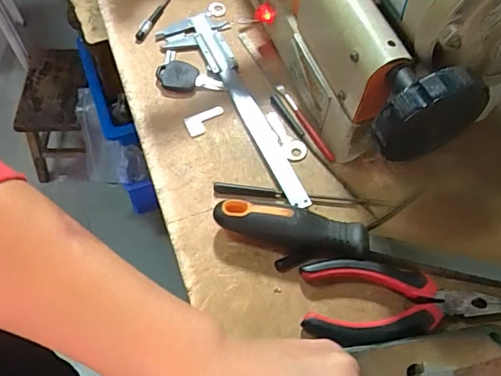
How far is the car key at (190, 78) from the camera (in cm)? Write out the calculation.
Endpoints: (159, 82), (221, 82)
True size ~ 5.5 cm
Apparent size = 221 - 159 = 62 px
Focal length ~ 450 px
Distance = focal length * true size / apparent size = 450 * 5.5 / 62 = 39.9 cm
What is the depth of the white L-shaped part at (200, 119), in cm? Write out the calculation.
Endpoints: (185, 125), (224, 111)
True size ~ 3.5 cm
Apparent size = sqrt((224 - 185)**2 + (125 - 111)**2) = 41 px
Distance = focal length * true size / apparent size = 450 * 3.5 / 41 = 38.4 cm
